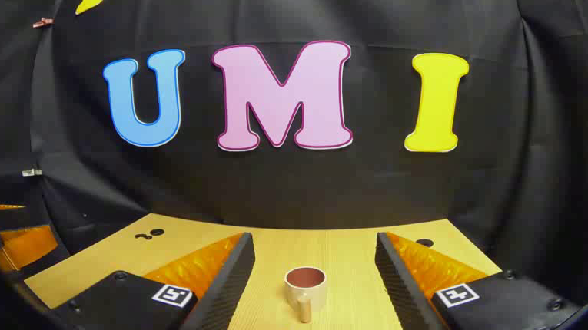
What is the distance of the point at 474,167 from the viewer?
621 mm

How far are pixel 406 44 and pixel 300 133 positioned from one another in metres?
0.391

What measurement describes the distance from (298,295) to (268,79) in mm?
536

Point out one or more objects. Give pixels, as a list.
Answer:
- cup [306,287]

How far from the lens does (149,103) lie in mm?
613

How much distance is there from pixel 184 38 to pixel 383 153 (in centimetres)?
65.8

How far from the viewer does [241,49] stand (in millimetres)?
547

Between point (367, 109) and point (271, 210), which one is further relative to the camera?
point (271, 210)

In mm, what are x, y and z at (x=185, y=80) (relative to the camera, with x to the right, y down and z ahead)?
(-299, -247, 584)

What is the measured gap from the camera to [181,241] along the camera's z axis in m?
0.709

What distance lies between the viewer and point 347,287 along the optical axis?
48.0cm

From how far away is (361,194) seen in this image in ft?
2.260

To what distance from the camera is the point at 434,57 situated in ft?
1.698

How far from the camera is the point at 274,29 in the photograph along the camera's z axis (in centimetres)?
53.1

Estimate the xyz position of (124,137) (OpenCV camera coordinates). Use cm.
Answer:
(-54.8, -7.3, 65.7)

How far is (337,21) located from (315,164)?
1.428 feet
